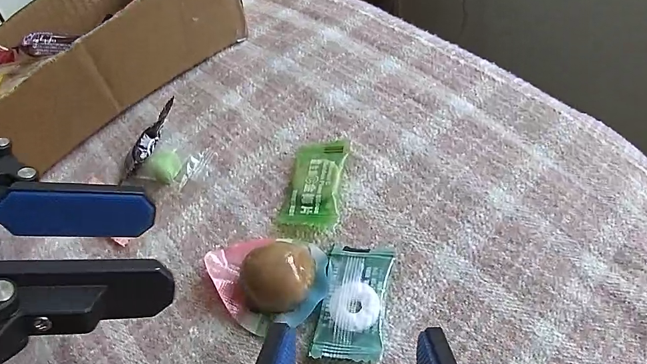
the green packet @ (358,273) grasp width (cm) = 2.2
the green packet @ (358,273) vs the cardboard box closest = green packet
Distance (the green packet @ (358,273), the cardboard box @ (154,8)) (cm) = 18.1
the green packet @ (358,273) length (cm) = 4.2
